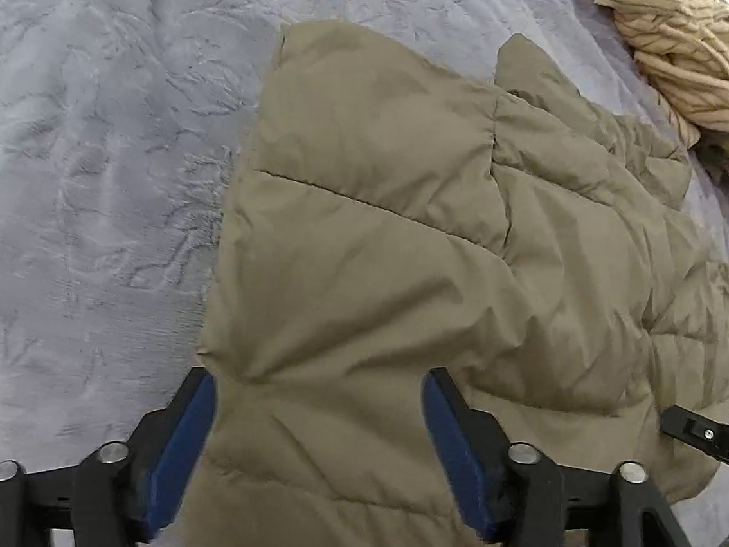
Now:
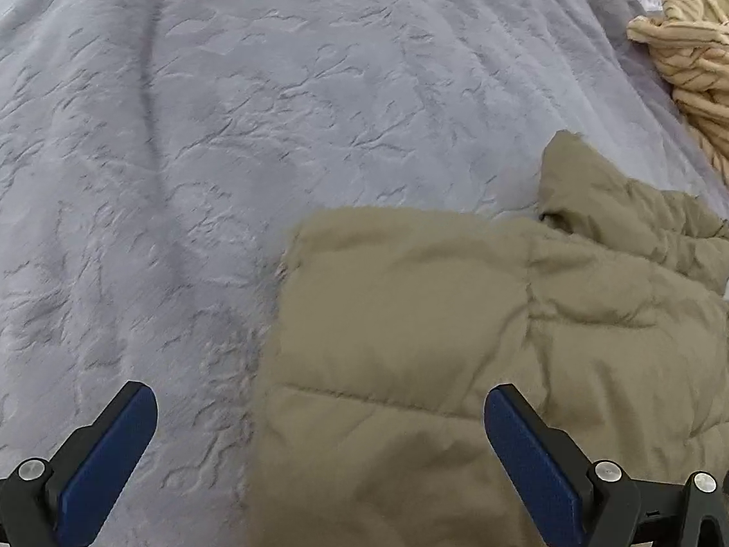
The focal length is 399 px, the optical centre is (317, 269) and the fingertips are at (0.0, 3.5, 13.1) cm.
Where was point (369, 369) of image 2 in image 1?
[341, 161]
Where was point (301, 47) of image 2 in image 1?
out of view
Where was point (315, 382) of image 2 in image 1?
[288, 170]
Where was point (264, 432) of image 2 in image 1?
[235, 215]
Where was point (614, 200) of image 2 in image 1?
[562, 90]
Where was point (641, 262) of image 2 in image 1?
[600, 148]
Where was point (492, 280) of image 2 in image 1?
[460, 115]
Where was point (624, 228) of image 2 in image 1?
[572, 111]
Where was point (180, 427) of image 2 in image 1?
[153, 225]
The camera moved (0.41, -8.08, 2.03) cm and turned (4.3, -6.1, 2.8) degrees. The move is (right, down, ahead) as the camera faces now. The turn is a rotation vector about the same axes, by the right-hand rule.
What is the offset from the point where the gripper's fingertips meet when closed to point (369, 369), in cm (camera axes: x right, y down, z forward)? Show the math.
In image 1: (341, 161)
Lens distortion: small
With the camera's turn undone = (341, 161) rotated by (-4.3, 6.1, -2.8) degrees = (379, 189)
Shift in y = 189 - 369 = -180 px
Pixels from centre = 189 - 269 = -80 px
Depth = (focal length × move down - pixels from centre × move ahead) / shift = (399 × (-8.08) - (-80) × 2.03) / (-180) = (-3223.92 - (-162.4)) / (-180) = -3061.52 / (-180) = 17.0 cm
Right of the camera ≈ 2.3 cm
Down from the camera ≈ 4.4 cm
Offset = (right, down, depth) - fingertips = (2.3, 4.4, 17.0) - (0.0, 3.5, 13.1) = (2.3, 0.9, 3.9) cm
Would closing now pinch that exact spot? no
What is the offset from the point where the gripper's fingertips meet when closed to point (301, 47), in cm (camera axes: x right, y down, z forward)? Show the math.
In image 1: out of view, so can't triangulate
Estimated depth ≈ 26.2 cm
Right of the camera ≈ -1.2 cm
Down from the camera ≈ -16.5 cm
Offset = (right, down, depth) - fingertips = (-1.2, -16.5, 26.2) - (0.0, 3.5, 13.1) = (-1.2, -20.0, 13.1) cm
Would closing now pinch that exact spot? no
